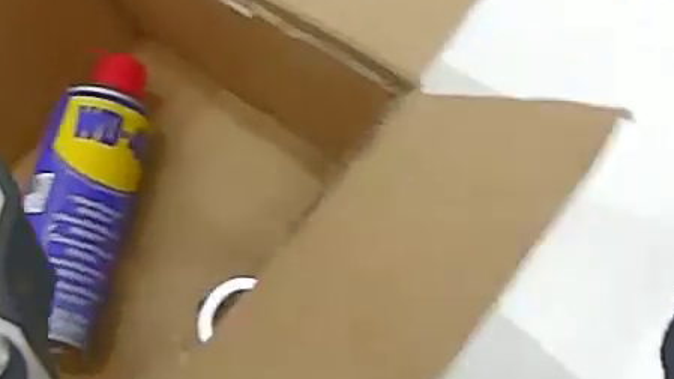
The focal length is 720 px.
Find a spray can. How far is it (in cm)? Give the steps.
Position in the image: (96, 146)
Edges: (33, 181), (130, 211)
Apparent size = √((130 - 33)² + (211 - 181)²) = 102 px
Actual size ≈ 5.9 cm
Distance from the camera = focal length × actual size / apparent size = 720 × 5.9 / 102 = 41.6 cm
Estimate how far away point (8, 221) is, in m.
0.099
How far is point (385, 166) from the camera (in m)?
0.258
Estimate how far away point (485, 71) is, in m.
0.491
